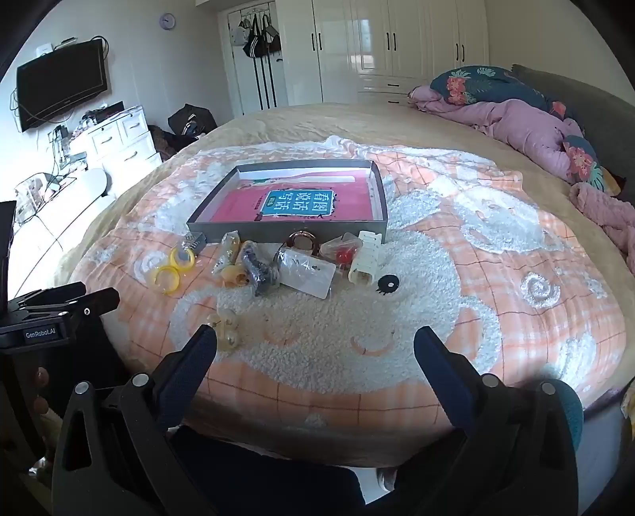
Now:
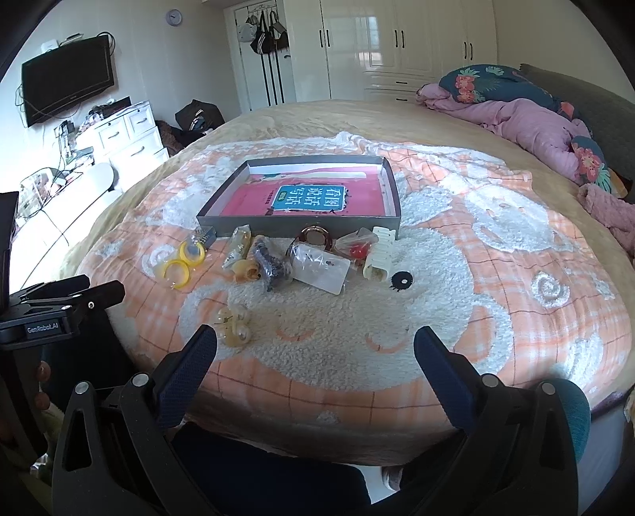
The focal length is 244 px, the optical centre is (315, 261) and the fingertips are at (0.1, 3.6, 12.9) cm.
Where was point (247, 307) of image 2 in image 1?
[236, 312]
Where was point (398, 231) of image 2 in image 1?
[384, 235]
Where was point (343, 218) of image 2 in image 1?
[331, 223]
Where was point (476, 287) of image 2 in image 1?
[463, 289]
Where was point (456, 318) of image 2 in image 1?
[443, 320]
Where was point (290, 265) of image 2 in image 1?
[277, 270]
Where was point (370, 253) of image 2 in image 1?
[355, 257]
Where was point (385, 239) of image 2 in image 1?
[371, 243]
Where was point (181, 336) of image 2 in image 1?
[172, 341]
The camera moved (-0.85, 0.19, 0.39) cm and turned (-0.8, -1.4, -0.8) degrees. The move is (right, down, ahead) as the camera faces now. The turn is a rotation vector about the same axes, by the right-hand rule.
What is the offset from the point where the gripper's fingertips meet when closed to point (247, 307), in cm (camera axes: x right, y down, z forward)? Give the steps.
Same point in image 1: (236, 312)
Lens distortion: small
With the camera's turn undone = (236, 312) rotated by (0.8, 1.4, 0.8) degrees = (242, 307)
Disparity in x = 242 - 247 = -5 px, too small to triangulate
Estimated depth ~ 25.8 cm
Right of the camera ~ -7.4 cm
Down from the camera ~ 5.1 cm
From the fingertips = (right, down, depth) - fingertips = (-7.4, 5.1, 25.8) - (0.1, 3.6, 12.9) = (-7.5, 1.5, 12.9) cm
Between the fingers? no
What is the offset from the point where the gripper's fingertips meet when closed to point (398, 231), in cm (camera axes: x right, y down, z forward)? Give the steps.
Same point in image 1: (384, 235)
Lens distortion: small
With the camera's turn undone = (384, 235) rotated by (0.8, 1.4, 0.8) degrees = (391, 232)
Disparity in x = 391 - 398 = -7 px, too small to triangulate
Estimated depth ~ 31.4 cm
Right of the camera ~ 11.1 cm
Down from the camera ~ -4.0 cm
From the fingertips = (right, down, depth) - fingertips = (11.1, -4.0, 31.4) - (0.1, 3.6, 12.9) = (11.0, -7.6, 18.5) cm
Between the fingers? no
